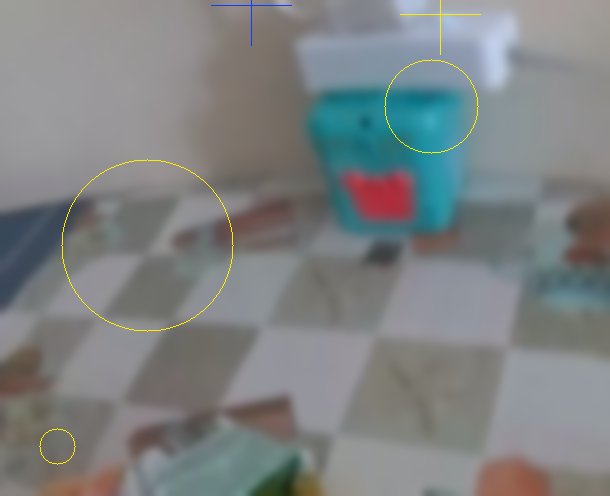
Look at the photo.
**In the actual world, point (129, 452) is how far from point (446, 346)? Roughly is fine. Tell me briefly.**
Close to 170 mm.

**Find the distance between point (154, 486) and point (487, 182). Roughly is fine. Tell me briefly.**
Roughly 279 mm in a straight line.

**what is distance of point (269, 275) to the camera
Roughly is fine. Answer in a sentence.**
It's 356 mm away.

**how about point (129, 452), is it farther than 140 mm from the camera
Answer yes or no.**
yes

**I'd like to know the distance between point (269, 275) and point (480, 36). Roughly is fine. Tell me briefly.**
Estimated: 182 mm.

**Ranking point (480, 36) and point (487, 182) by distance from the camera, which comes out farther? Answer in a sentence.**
Point (487, 182) is further.

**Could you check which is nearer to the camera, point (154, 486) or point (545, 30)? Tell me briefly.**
Point (154, 486).

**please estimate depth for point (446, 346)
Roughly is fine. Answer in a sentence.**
The depth is 271 mm.

